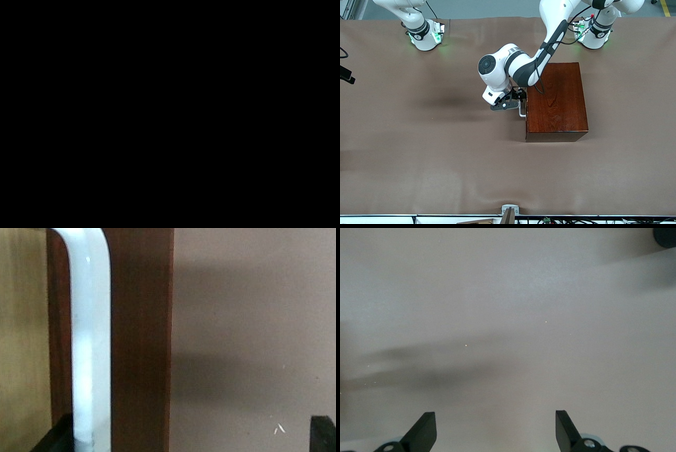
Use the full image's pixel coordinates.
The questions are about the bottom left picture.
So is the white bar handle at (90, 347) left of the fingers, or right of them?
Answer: Left
